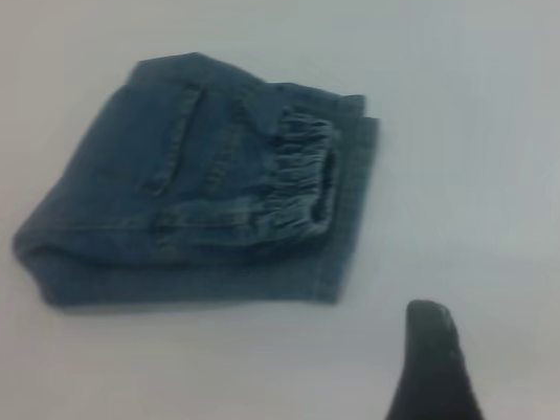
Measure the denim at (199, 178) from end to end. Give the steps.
Real size ≈ 26.4 cm
Endpoints: (59, 181), (367, 176)
Apparent size = √((367 - 59)² + (181 - 176)²) = 308 px
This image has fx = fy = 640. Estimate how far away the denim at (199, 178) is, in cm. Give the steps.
Distance = focal length · real size / apparent size = 640 · 26.4 / 308 = 54.9 cm
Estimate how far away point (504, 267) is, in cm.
47.7
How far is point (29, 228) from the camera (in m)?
0.511
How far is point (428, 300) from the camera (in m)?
0.468
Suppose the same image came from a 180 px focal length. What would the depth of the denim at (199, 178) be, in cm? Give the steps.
Distance = focal length · real size / apparent size = 180 · 26.4 / 308 = 15.4 cm
